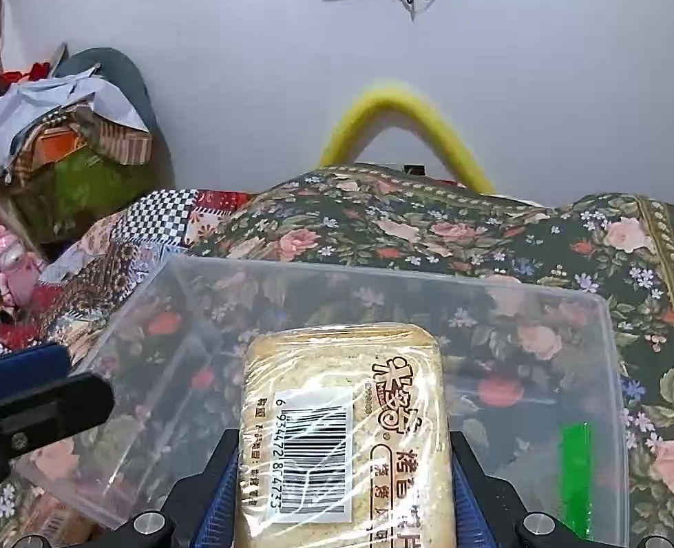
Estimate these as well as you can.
| which farther pixel (502,95) vs the green stick snack | Pixel (502,95). |
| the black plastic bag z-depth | No black plastic bag visible. |
